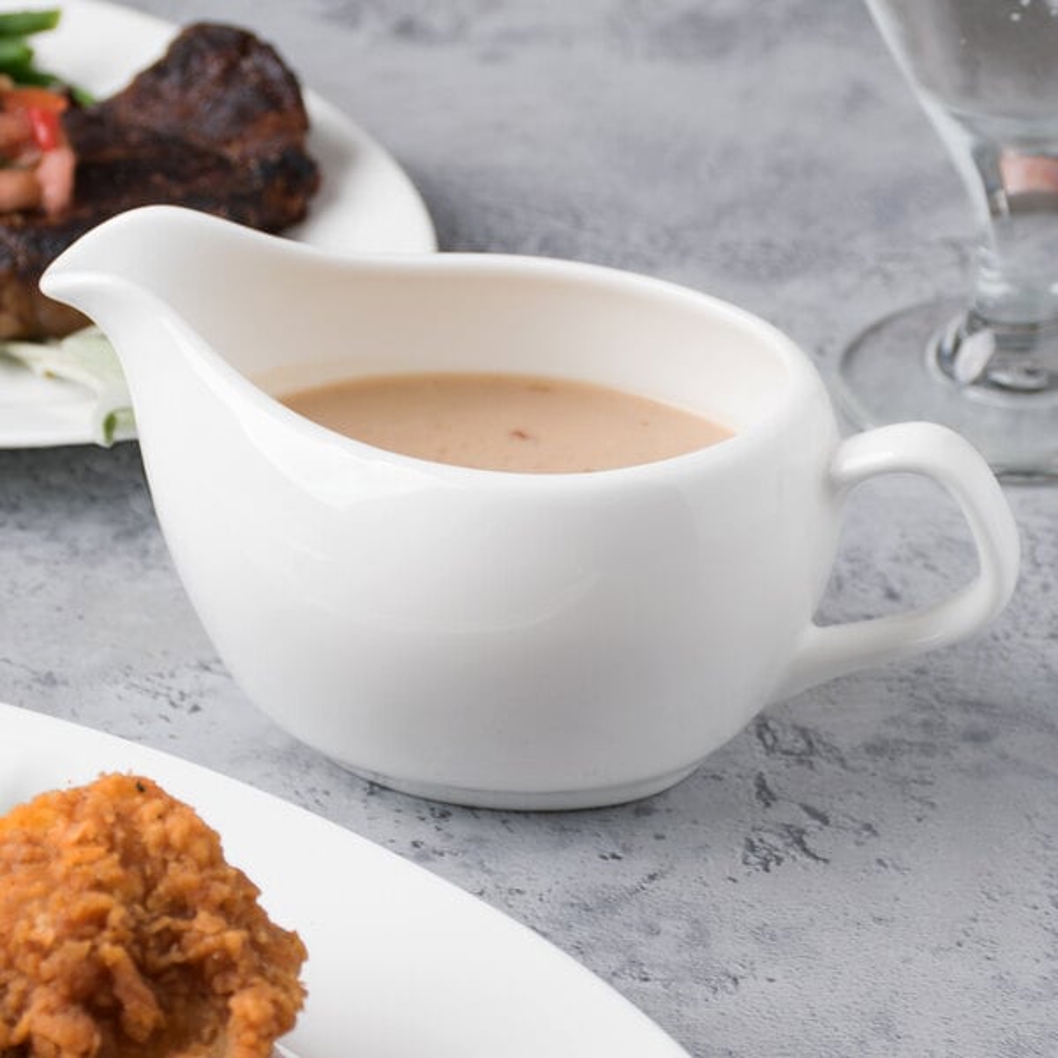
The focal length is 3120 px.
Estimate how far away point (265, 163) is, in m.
0.779
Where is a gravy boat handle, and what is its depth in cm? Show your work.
Location: (935, 618)
Edge pixels: (857, 670), (967, 441)
Apparent size = √((967 - 857)² + (670 - 441)²) = 254 px
Actual size ≈ 4.5 cm
Depth = focal length · actual size / apparent size = 3120 · 4.5 / 254 = 55.3 cm
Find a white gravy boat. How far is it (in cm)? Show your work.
Location: (501, 559)
Edge pixels: (43, 284), (974, 630)
Apparent size = √((974 - 43)² + (630 - 284)²) = 993 px
Actual size ≈ 17.4 cm
Depth = focal length · actual size / apparent size = 3120 · 17.4 / 993 = 54.7 cm
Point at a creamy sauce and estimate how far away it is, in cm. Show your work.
Location: (508, 420)
Edge pixels: (283, 399), (730, 434)
Apparent size = √((730 - 283)² + (434 - 399)²) = 448 px
Actual size ≈ 8.5 cm
Depth = focal length · actual size / apparent size = 3120 · 8.5 / 448 = 59.2 cm
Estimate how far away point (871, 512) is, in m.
0.697
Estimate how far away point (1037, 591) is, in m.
0.663
